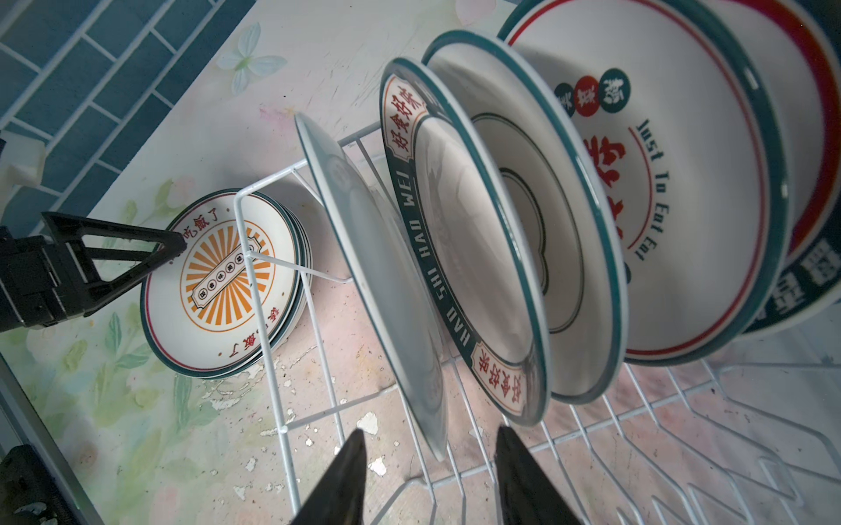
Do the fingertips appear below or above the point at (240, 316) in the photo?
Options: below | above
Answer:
below
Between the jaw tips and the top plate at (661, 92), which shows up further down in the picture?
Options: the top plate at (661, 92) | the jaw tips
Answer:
the jaw tips
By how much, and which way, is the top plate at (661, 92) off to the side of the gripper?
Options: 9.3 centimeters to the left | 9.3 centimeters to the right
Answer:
9.3 centimeters to the right
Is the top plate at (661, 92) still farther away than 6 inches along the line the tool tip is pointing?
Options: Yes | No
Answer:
No
